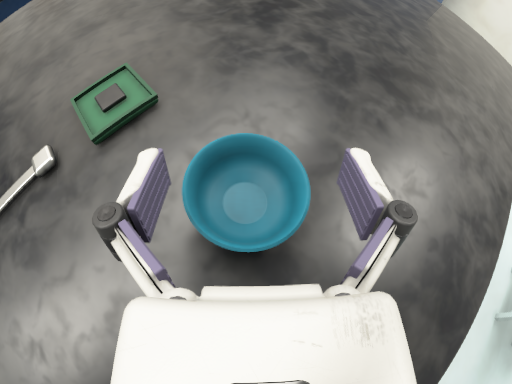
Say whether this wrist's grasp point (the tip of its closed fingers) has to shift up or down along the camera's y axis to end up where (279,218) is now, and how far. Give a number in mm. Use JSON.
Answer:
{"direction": "down", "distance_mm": 35}

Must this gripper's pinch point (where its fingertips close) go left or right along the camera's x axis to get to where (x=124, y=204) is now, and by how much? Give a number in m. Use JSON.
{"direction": "left", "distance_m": 0.055}

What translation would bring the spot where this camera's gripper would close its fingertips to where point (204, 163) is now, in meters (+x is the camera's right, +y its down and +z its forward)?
(-0.037, -0.006, 0.048)

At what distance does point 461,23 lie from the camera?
1.639 ft

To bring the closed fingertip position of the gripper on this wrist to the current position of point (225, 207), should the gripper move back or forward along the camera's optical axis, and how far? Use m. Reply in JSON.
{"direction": "forward", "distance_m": 0.060}

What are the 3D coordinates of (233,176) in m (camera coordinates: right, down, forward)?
(-0.018, -0.012, 0.203)

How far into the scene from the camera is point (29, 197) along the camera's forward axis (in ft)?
0.61

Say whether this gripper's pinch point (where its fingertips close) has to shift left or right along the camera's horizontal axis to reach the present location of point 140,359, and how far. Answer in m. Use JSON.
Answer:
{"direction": "left", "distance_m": 0.024}

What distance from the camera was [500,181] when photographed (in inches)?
9.84

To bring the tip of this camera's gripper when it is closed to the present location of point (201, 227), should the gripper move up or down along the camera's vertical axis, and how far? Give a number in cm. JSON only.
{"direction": "down", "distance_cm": 3.7}

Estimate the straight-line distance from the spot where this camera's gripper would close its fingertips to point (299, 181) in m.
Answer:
0.06

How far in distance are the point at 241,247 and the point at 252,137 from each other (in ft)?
0.27

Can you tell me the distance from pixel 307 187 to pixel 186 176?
0.273ft

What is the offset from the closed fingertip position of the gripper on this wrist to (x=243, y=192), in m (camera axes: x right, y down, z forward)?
(-0.009, 0.015, 0.066)

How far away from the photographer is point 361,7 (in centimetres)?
38.3

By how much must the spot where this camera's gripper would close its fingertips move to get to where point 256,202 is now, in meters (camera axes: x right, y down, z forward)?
(0.001, 0.023, 0.064)

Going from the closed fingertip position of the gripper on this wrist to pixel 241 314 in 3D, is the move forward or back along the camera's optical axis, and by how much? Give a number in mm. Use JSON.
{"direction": "back", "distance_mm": 83}

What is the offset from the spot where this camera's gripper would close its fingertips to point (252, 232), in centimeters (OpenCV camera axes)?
(-0.2, 4.5, 5.0)

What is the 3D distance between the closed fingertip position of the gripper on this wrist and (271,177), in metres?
0.07

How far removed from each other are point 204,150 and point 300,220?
0.08m
